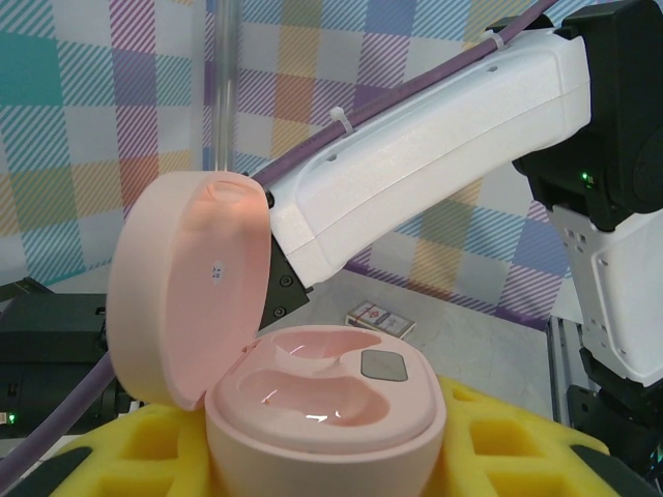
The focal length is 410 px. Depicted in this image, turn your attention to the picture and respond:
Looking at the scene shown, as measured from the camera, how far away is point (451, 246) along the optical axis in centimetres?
77.5

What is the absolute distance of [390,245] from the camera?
0.829 metres

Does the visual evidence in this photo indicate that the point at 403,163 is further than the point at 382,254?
No

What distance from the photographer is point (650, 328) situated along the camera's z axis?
0.316m

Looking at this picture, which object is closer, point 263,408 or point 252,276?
point 263,408

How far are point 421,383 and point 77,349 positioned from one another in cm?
18.5

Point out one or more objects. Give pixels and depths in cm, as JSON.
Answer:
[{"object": "open pink case", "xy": [321, 399], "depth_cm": 6.4}]

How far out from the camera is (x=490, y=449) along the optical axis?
0.068m

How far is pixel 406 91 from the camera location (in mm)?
218

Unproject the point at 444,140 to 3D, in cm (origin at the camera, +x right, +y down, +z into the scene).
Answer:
(5.9, -5.4, 19.9)

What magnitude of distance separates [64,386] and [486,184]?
68.9 cm

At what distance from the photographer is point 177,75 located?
771 millimetres

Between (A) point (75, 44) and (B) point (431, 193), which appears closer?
(B) point (431, 193)

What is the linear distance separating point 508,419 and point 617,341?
0.332 m

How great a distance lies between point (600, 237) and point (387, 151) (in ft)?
0.566

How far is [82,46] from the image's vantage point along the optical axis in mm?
594

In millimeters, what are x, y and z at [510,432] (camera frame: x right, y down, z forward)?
(31, 30, 67)

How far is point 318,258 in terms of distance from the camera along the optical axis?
0.645 ft
